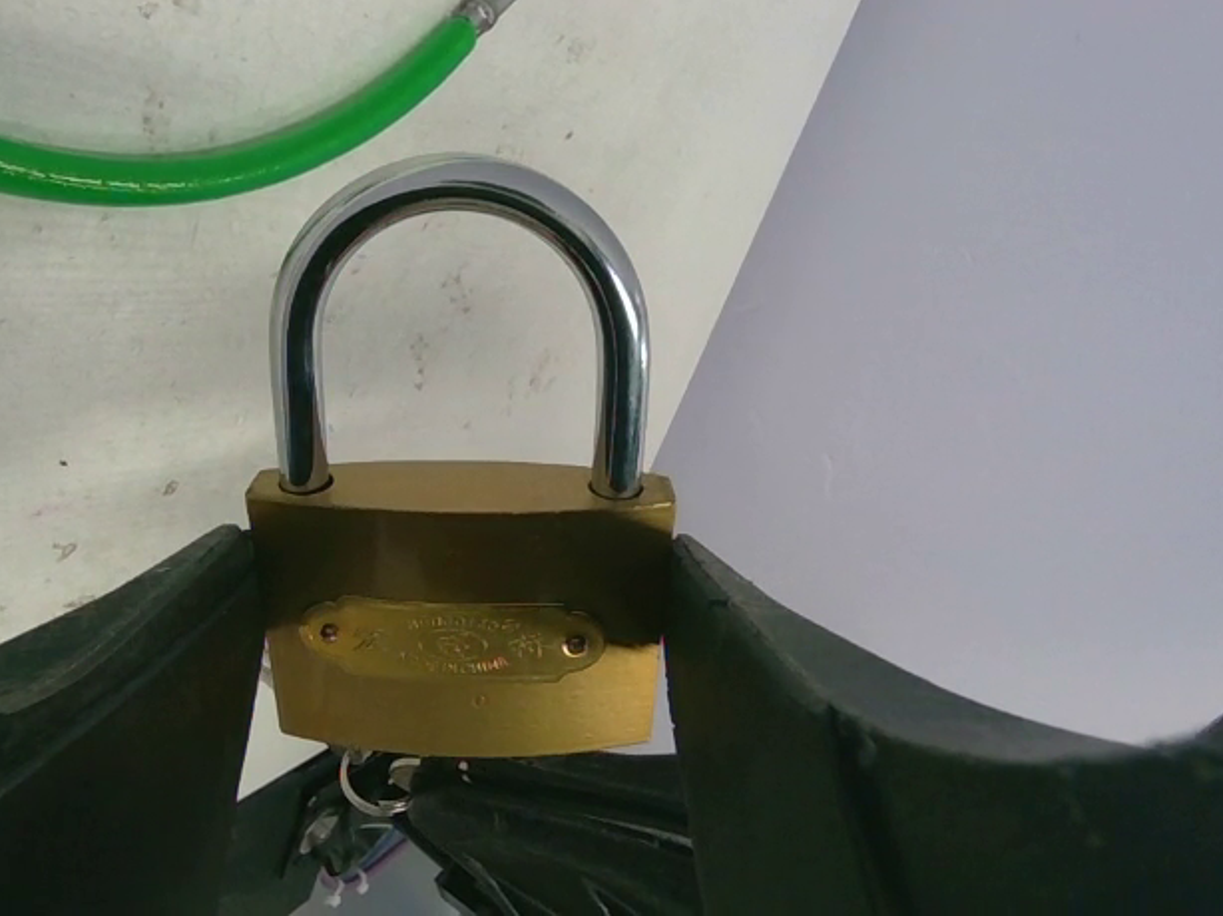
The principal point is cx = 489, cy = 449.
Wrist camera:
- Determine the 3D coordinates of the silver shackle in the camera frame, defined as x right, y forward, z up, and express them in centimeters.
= (-0.2, 12.0, 3.7)
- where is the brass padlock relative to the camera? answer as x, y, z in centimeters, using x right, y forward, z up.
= (-0.3, 12.9, -1.9)
